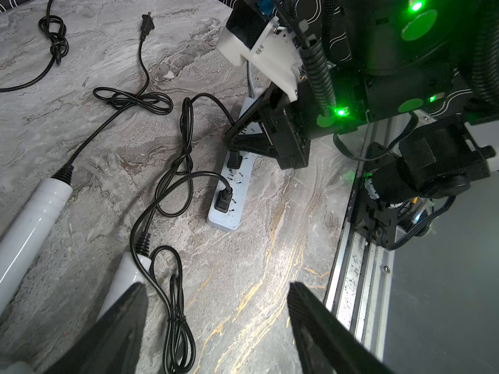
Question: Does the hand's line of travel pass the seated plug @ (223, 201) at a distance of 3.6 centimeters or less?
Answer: No

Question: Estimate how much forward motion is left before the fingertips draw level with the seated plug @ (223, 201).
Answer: ~17.9 centimeters

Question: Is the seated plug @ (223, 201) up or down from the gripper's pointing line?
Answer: Down

